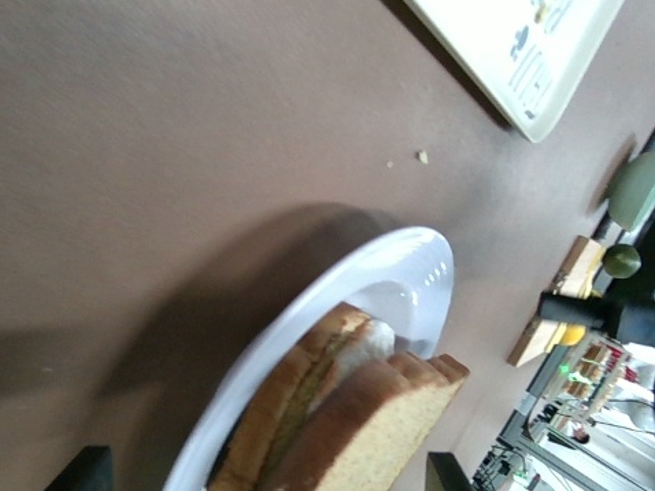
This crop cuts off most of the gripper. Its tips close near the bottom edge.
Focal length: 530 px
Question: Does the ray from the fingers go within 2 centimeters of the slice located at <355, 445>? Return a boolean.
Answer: False

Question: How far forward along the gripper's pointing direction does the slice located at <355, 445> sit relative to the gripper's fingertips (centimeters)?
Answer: 3.6 centimeters

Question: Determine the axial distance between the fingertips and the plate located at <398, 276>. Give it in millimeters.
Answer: 95 millimeters

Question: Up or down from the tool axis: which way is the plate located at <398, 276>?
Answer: Up

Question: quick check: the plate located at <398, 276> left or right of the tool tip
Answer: Right

